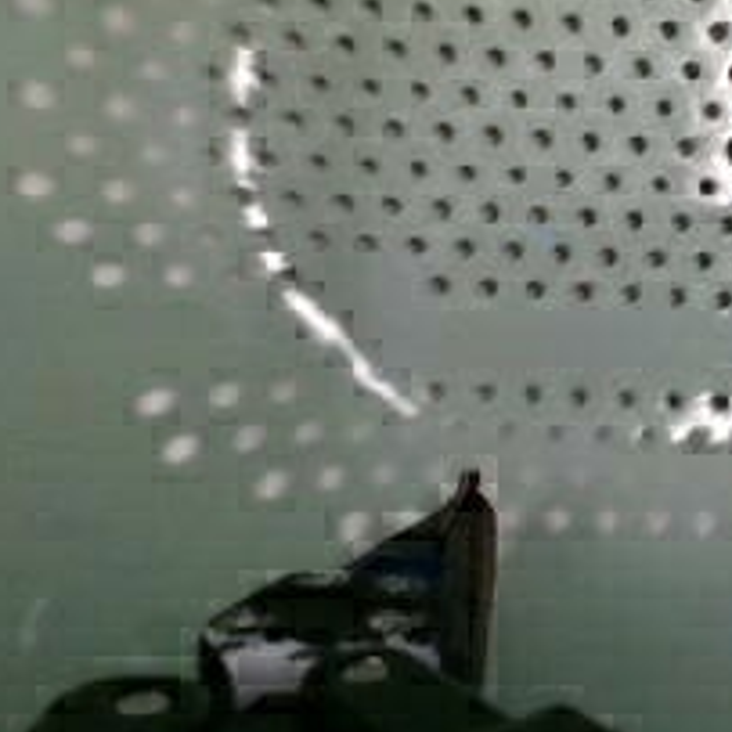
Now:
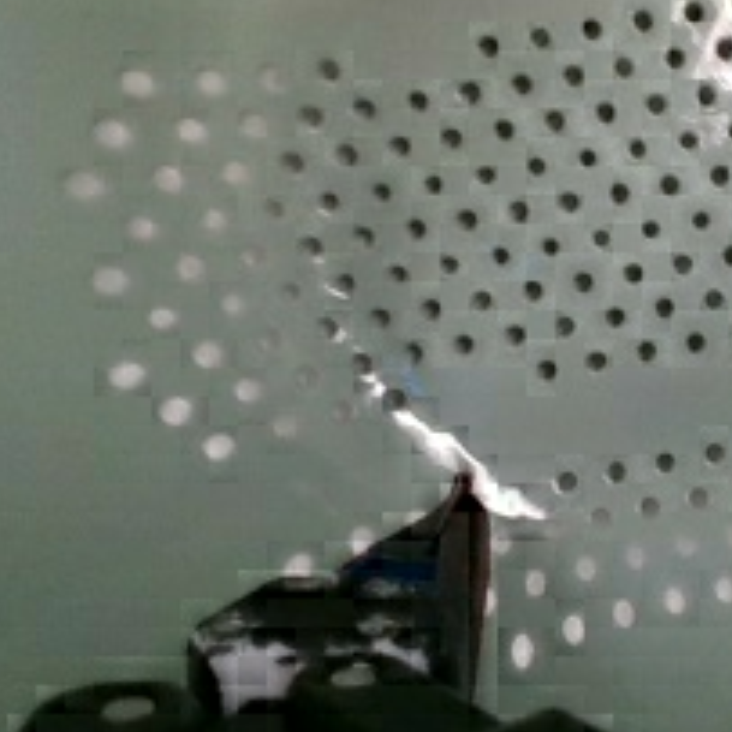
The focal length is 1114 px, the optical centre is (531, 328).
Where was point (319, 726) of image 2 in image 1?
on the gripper
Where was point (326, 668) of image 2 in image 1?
on the gripper
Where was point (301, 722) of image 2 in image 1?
on the gripper
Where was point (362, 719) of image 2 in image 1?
on the gripper
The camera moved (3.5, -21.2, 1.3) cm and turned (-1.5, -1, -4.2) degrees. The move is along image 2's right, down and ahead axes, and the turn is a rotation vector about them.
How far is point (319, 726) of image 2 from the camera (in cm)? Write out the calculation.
Match in image 1: it moves with the camera, so can't triangulate
Estimated depth ≈ 9.9 cm
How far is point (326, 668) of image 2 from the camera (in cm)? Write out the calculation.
Match in image 1: it moves with the camera, so can't triangulate
Estimated depth ≈ 10.4 cm
